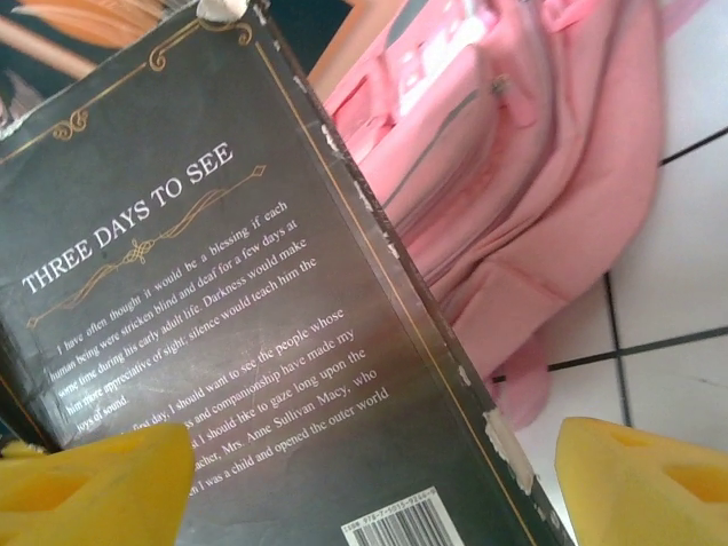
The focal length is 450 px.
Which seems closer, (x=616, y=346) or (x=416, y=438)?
(x=416, y=438)

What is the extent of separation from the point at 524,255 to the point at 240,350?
164mm

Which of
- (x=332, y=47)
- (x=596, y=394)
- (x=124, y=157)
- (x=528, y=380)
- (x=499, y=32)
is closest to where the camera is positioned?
(x=124, y=157)

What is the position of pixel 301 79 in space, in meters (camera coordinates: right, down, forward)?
(-0.018, -0.056, 0.132)

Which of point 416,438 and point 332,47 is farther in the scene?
point 332,47

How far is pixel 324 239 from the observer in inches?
5.11

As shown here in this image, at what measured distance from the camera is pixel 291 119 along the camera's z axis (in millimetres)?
131

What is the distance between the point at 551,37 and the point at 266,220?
0.235 meters

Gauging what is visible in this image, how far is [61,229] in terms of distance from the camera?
5.81 inches

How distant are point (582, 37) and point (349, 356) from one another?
0.243 m

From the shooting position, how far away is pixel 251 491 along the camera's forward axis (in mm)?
135

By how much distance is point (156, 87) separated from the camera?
0.140 metres

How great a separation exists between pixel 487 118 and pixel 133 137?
0.208 metres

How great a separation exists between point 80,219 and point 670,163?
276 millimetres

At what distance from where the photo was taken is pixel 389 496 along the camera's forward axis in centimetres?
12.6

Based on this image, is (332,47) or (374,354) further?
(332,47)

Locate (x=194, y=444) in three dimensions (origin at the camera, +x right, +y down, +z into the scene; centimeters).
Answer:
(-5.3, 5.3, 13.9)

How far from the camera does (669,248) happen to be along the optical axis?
0.224m

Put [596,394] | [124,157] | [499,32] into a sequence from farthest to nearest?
[499,32] → [596,394] → [124,157]

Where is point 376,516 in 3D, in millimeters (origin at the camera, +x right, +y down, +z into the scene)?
(3, 69, 127)

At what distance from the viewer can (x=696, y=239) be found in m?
0.214

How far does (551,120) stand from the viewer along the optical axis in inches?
9.83

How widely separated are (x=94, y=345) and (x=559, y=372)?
0.226 meters
